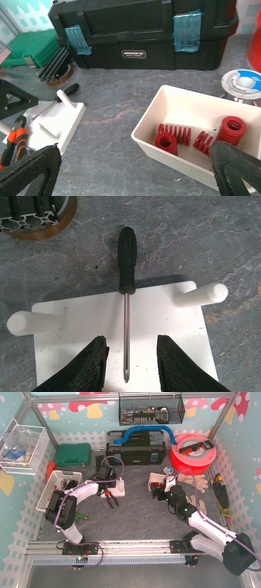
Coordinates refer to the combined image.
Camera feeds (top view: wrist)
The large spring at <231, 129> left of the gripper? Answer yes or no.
No
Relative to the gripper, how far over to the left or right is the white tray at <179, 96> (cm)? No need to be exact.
8 centimeters right, roughly.
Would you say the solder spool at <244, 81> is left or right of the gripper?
Should be right.
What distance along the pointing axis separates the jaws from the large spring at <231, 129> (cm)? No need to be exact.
11 centimeters in the pointing direction.
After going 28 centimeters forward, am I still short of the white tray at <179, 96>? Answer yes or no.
No
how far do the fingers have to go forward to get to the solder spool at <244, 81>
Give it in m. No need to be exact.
0.16 meters or so.
